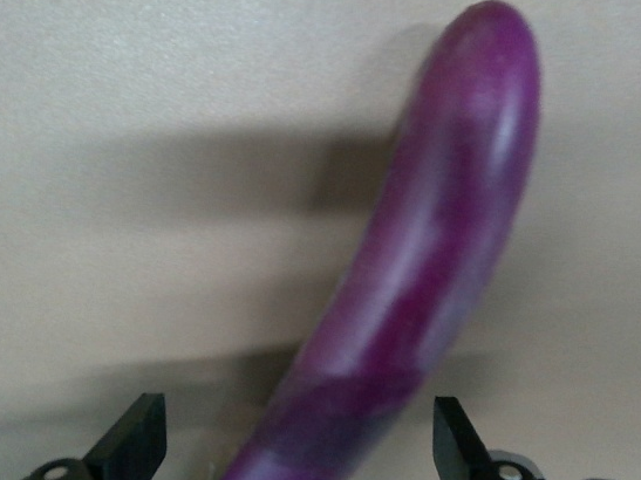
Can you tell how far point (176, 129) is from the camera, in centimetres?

I'd estimate 14 cm.

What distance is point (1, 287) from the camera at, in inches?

Around 6 in.

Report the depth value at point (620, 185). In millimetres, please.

Depth: 162 mm.

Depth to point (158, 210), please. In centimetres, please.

The camera is 15 cm from point (158, 210).

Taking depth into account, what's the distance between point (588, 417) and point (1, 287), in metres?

Looks like 0.23 m.

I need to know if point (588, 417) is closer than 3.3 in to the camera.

No.

